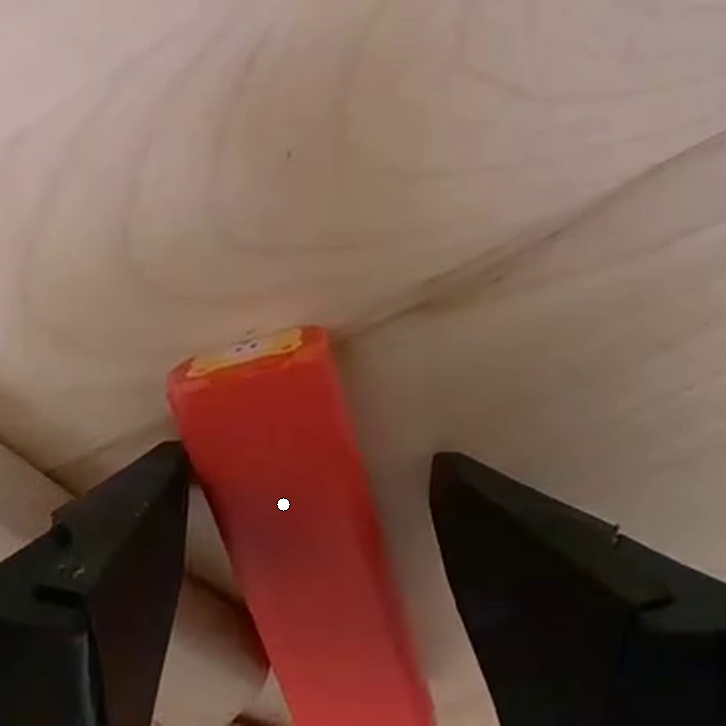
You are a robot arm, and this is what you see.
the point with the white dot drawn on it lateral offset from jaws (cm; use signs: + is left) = 0.8
